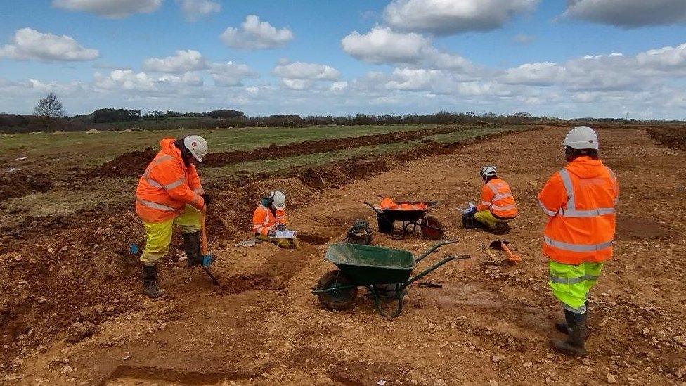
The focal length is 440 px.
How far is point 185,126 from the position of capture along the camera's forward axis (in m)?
52.5

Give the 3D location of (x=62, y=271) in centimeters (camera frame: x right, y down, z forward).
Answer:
(-380, 107, 599)

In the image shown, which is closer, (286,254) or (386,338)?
(386,338)

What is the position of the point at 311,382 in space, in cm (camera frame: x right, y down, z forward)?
(-30, 175, 410)

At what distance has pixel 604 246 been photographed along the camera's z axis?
169 inches

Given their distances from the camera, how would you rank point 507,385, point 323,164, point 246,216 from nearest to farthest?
point 507,385 → point 246,216 → point 323,164

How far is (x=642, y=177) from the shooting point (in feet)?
50.3

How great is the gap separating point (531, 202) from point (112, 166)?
12.9 m

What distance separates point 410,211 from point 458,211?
3.30m

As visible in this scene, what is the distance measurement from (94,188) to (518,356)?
33.9 ft

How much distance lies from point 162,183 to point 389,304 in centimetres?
322

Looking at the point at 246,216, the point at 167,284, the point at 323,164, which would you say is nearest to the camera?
the point at 167,284

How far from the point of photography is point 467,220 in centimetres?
917

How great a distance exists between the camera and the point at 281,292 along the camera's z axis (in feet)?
19.9

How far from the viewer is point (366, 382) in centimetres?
408

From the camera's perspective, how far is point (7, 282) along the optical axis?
5.51m

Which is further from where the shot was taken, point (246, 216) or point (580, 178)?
point (246, 216)

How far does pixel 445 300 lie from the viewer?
19.1 ft

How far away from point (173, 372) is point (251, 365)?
0.73 meters

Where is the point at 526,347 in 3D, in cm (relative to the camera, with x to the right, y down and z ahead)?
(193, 163, 466)

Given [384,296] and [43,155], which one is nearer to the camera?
[384,296]

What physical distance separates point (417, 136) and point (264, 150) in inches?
596

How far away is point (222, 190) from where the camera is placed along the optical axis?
34.6 ft
